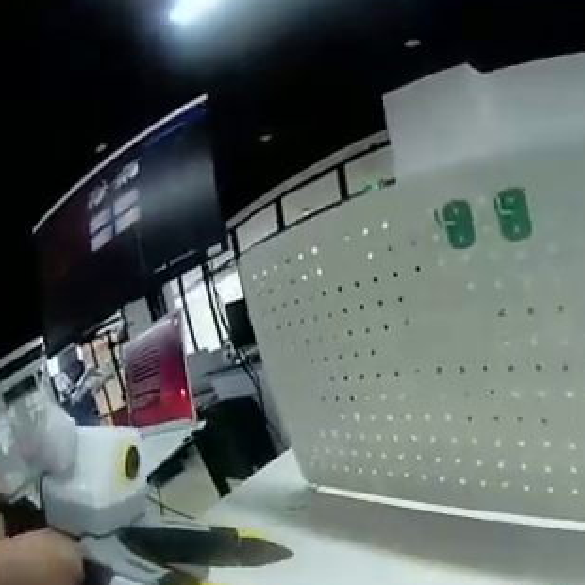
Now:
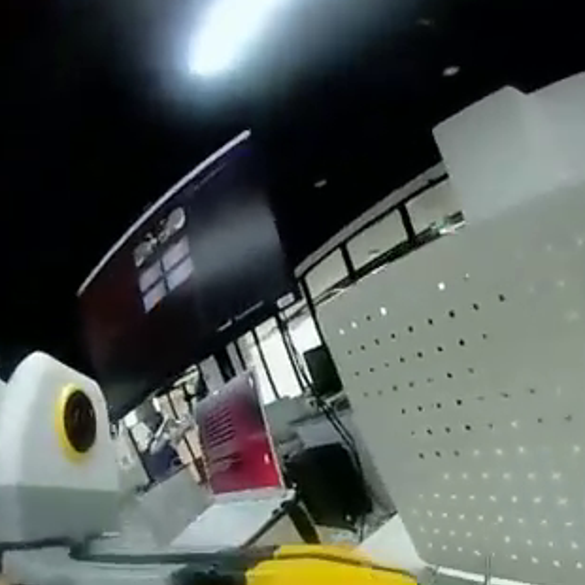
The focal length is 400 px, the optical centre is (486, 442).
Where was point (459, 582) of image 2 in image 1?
[337, 498]
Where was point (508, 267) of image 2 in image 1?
[377, 231]
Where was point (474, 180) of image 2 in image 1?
[415, 148]
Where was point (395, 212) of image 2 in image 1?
[332, 173]
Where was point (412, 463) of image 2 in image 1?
[299, 388]
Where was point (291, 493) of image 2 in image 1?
[202, 424]
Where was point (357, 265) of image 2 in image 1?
[288, 221]
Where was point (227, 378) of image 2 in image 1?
[155, 317]
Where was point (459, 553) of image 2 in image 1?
[334, 470]
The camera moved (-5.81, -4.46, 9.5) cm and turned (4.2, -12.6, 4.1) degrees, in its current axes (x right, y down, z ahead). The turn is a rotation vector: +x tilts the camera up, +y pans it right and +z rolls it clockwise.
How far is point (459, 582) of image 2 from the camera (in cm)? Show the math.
In image 1: (337, 498)
Lens distortion: too large to triangulate
Depth by eye ~ 49.3 cm
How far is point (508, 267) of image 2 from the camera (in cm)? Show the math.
In image 1: (377, 231)
Lens distortion: too large to triangulate
Depth by eye ~ 27.7 cm
